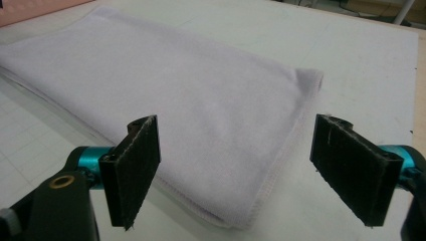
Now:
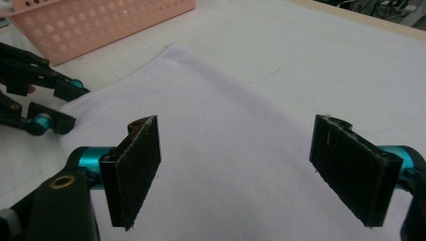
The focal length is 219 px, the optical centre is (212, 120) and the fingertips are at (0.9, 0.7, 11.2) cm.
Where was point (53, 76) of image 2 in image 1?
out of view
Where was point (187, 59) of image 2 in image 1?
[115, 15]
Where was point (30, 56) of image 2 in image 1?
out of view
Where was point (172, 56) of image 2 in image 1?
[101, 14]
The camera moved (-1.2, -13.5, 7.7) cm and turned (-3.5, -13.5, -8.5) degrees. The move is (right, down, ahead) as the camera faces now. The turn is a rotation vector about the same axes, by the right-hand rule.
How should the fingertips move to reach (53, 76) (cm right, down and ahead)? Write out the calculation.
In image 1: out of view, so can't triangulate
Estimated depth ≈ 24.5 cm
Right of the camera ≈ -18.0 cm
Down from the camera ≈ -4.9 cm
From the fingertips = (right, down, depth) - fingertips = (-18.0, -4.9, 24.5) - (0.9, 0.7, 11.2) = (-18.9, -5.6, 13.3) cm
Is that point where the fingertips would close? no
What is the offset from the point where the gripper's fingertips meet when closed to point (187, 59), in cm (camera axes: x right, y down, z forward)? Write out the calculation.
In image 1: (115, 15)
Lens distortion: small
Without the rotation = (115, 15) rotated by (3.5, 13.5, 8.5) degrees = (186, -4)
Shift in y = -4 - 59 = -63 px
Pixels from centre = -4 - 120 = -124 px
Depth = (focal length * move down - pixels from centre * move ahead) / shift = (219 * (-13.5) - (-124) * 7.7) / (-63) = (-2956.5 - (-954.8)) / (-63) = -2001.7 / (-63) = 31.8 cm
Right of the camera = (x - centre x) * depth / focal length = (187 - 212) * 31.8 / 219 = -3.6 cm
Down from the camera = (y - centre y) * depth / focal length = (59 - 120) * 31.8 / 219 = -8.9 cm
From the fingertips = (right, down, depth) - fingertips = (-3.6, -8.9, 31.8) - (0.9, 0.7, 11.2) = (-4.5, -9.6, 20.6) cm
Is that point where the fingertips would close? no
